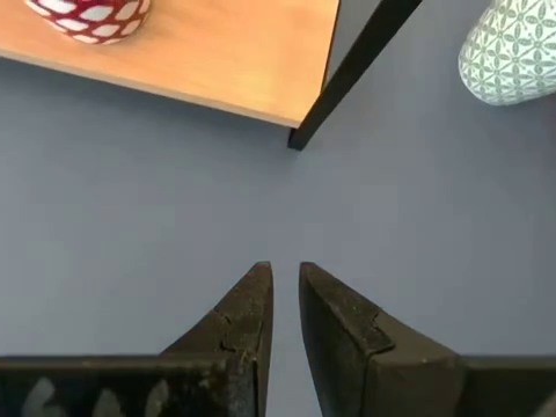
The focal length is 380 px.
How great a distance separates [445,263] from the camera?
269mm

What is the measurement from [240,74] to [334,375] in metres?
0.18

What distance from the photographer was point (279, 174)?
0.853ft

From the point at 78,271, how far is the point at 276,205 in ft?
0.45

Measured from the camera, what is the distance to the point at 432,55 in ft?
0.95

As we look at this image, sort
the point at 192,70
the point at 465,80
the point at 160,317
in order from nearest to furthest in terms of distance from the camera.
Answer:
the point at 192,70, the point at 160,317, the point at 465,80

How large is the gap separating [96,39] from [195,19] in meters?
0.06

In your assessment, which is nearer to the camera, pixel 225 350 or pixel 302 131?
pixel 225 350

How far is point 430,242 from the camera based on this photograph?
270 mm

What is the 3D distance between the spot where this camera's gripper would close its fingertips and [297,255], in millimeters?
146

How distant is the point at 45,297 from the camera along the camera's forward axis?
0.23 metres

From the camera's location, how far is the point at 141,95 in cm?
25.2

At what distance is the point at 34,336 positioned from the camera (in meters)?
0.22

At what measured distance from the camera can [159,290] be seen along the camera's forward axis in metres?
0.24

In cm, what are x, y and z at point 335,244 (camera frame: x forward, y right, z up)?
(25.9, 3.9, -2.5)

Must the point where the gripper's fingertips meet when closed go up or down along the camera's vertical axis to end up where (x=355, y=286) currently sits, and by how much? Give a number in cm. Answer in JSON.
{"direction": "down", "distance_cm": 3.3}

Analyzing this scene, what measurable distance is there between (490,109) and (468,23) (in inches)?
2.72

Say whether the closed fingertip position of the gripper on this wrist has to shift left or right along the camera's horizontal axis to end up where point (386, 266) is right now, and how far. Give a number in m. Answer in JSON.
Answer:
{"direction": "right", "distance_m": 0.071}

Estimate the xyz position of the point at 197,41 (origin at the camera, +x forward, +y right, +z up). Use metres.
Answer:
(0.217, -0.047, 0.098)

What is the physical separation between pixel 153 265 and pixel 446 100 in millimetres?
241

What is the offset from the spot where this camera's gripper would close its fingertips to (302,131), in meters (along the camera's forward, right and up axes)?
(0.122, 0.012, 0.067)

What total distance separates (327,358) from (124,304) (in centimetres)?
18.9

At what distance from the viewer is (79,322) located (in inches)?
8.98

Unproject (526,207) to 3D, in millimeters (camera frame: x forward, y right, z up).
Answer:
(284, 180, 0)

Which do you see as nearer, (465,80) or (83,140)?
(83,140)

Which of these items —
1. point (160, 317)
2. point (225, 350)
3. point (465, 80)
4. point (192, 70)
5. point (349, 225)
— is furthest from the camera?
point (465, 80)

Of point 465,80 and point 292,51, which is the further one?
point 465,80
